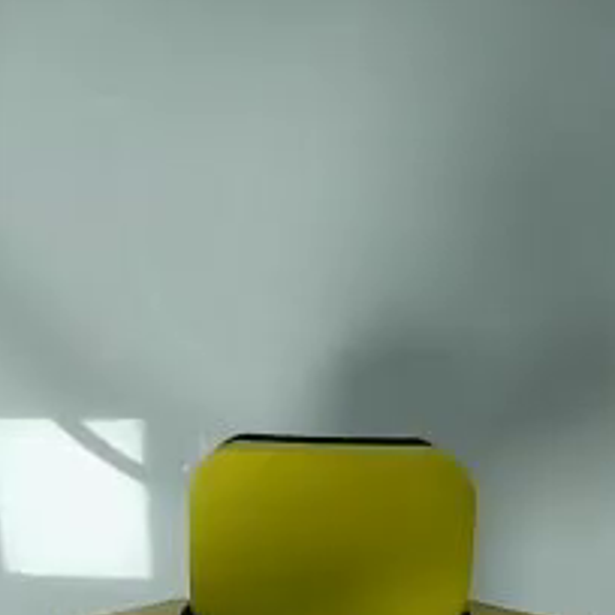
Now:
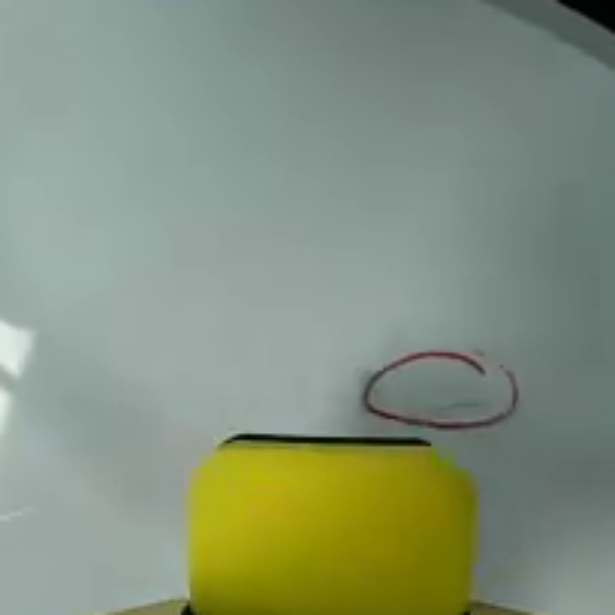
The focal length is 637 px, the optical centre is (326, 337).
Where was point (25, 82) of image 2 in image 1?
[522, 87]
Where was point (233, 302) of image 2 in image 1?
out of view
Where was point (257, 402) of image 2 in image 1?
out of view
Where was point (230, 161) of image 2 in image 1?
out of view
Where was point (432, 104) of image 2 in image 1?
out of view
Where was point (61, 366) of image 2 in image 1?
out of view
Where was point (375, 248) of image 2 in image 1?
out of view
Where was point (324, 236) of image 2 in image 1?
out of view
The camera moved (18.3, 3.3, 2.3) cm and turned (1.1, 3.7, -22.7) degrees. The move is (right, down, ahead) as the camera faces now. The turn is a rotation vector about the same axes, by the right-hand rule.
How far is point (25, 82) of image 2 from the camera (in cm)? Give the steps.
Match in image 1: (522, 87)
Lens distortion: too large to triangulate
Depth by eye ≈ 18.4 cm
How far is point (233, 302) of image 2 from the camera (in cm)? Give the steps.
Match in image 1: out of view, so can't triangulate
Depth by eye ≈ 19.4 cm
